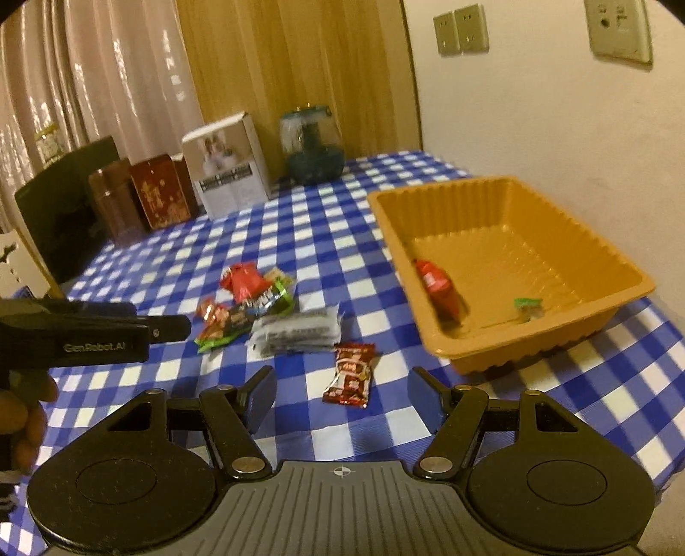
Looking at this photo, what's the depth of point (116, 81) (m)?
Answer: ~1.015 m
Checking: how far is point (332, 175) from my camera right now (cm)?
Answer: ~64.0 cm
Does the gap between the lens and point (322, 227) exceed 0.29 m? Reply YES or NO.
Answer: YES
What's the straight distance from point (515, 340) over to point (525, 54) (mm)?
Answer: ~412 mm
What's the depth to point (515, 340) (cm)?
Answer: ~17.1 cm
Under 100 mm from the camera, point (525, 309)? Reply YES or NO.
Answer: NO
